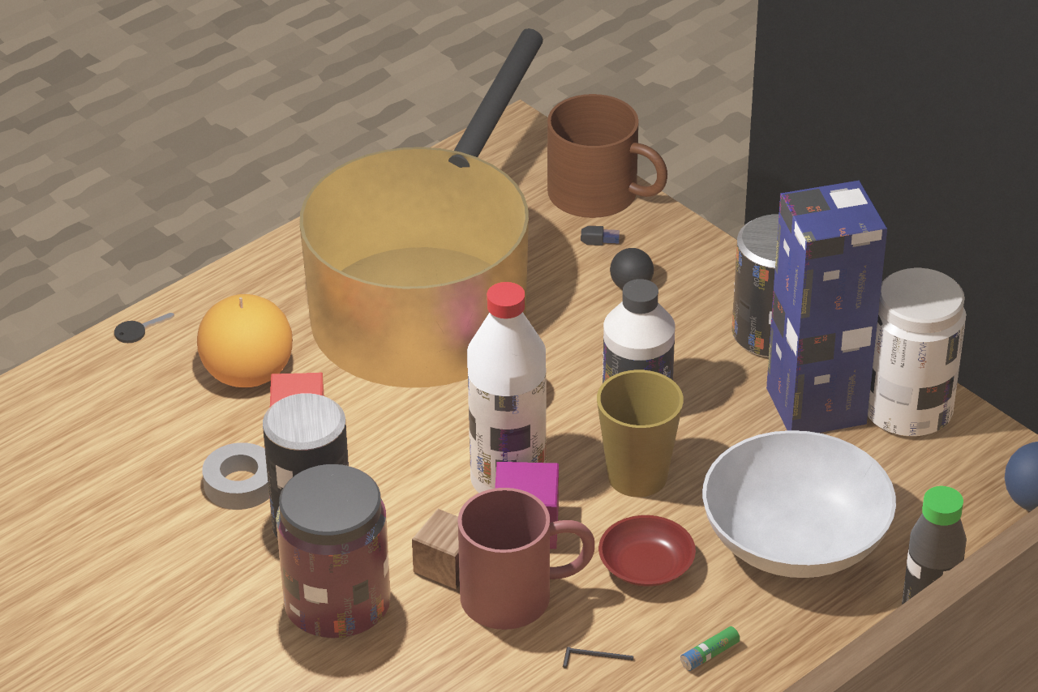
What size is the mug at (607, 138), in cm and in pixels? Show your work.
Actual size ≈ 11.5 cm
Edge pixels: (607, 96), (607, 215)
Size in pixels = 215 - 96 = 119 px
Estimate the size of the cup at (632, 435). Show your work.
Actual size ≈ 10.4 cm
Edge pixels: (620, 492), (646, 370)
Size in pixels = sqrt((646 - 620)^2 + (492 - 370)^2) = 125 px
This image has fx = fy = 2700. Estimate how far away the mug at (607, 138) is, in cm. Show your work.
Depth = focal length * actual size / size in pixels = 2700 * 11.5 / 119 = 260.9 cm
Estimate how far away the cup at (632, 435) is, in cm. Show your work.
Depth = focal length * actual size / size in pixels = 2700 * 10.4 / 125 = 224.6 cm
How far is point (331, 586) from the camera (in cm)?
208.8
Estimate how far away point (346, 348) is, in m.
2.35
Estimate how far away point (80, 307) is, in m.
3.49
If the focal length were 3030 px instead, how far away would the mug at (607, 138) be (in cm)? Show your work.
Depth = focal length * actual size / size in pixels = 3030 * 11.5 / 119 = 292.8 cm
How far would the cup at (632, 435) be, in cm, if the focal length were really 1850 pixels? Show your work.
Depth = focal length * actual size / size in pixels = 1850 * 10.4 / 125 = 153.9 cm
